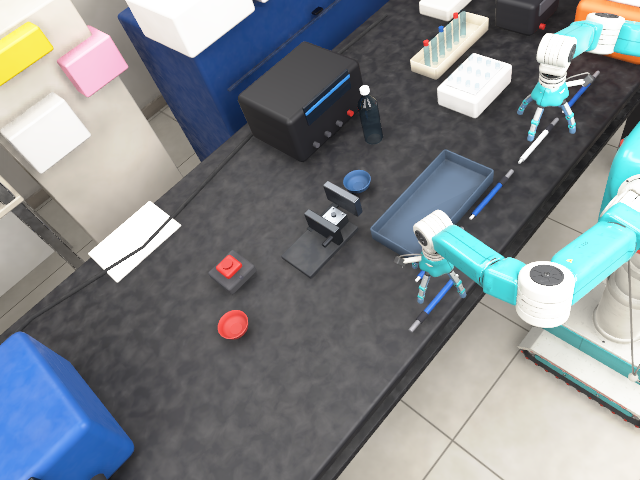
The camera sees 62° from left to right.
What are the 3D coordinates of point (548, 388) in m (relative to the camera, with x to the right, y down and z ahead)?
(0.874, 0.568, 2.019)

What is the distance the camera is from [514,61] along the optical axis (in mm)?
1912

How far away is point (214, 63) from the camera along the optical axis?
2.126 m

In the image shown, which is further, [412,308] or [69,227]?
[69,227]

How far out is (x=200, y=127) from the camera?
102.50 inches

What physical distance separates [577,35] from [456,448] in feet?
4.784

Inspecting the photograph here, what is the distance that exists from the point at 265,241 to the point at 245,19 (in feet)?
3.318

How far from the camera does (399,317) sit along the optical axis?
4.677 feet

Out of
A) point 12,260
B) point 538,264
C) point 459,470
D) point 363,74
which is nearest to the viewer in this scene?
point 538,264

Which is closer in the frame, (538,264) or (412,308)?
(538,264)

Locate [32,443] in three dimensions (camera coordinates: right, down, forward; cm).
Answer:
(-64.4, 45.6, 118.3)

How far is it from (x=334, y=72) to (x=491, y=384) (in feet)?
4.354

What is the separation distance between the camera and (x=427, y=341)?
4.510 feet

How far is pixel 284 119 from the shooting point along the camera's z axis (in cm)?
170.6

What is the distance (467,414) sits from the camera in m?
2.030

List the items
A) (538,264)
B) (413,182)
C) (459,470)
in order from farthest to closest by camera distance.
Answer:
1. (459,470)
2. (413,182)
3. (538,264)

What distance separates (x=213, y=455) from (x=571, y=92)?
5.165ft

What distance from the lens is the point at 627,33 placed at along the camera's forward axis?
52.90 inches

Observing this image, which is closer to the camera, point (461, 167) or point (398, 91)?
point (461, 167)

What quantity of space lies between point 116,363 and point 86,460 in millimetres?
347

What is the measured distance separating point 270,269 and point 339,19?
4.852 feet

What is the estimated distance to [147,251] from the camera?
69.41 inches

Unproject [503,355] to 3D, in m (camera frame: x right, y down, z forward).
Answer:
(0.741, 0.466, 2.131)
